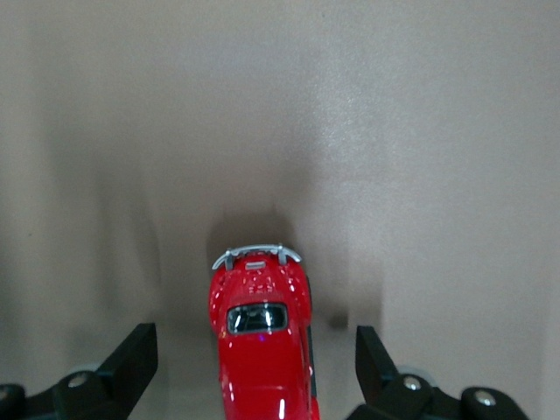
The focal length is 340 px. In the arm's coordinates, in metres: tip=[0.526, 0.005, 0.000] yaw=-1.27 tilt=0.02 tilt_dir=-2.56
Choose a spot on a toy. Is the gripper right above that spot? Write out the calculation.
Toy: at (262, 342)
Going straight down, the gripper lands at: (259, 334)
Gap right in the image ~ 0.003 m
Gap up in the image ~ 0.015 m (as if seen from straight overhead; perspective puts the point's pixel below the landing spot)
Image right, in the arm's axes = (cos(yaw), sin(yaw)) = (cos(-1.27), sin(-1.27)) = (0.296, -0.955)
Image up, in the arm's axes = (-sin(yaw), cos(yaw)) = (0.955, 0.296)
Move = gap right * image right + gap up * image up = 0.003 * (0.296, -0.955) + 0.015 * (0.955, 0.296) = (0.015, 0.002) m
Target = tip + move = (0.526, 0.005) + (0.015, 0.002) = (0.541, 0.007) m
Length of the move = sqrt(0.015**2 + 0.002**2) = 0.015 m
Lined up (within 0.02 m)? 0.015 < 0.02, so yes
